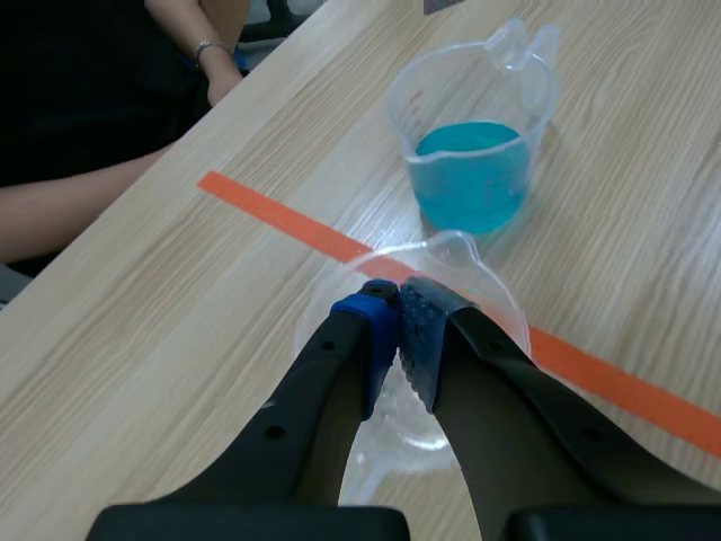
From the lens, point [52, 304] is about 13.7 inches away.
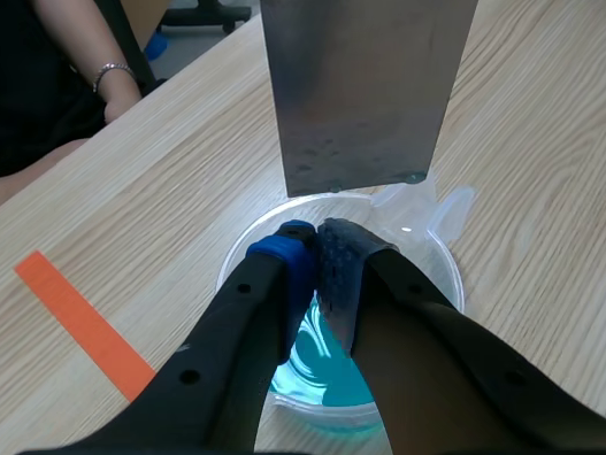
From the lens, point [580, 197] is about 11.6 inches away.
